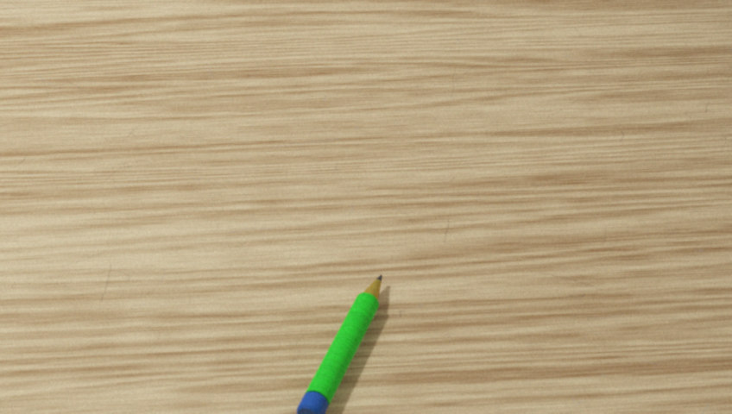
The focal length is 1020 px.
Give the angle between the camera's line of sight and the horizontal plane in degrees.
36 deg
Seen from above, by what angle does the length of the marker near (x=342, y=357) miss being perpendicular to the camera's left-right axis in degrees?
20 deg
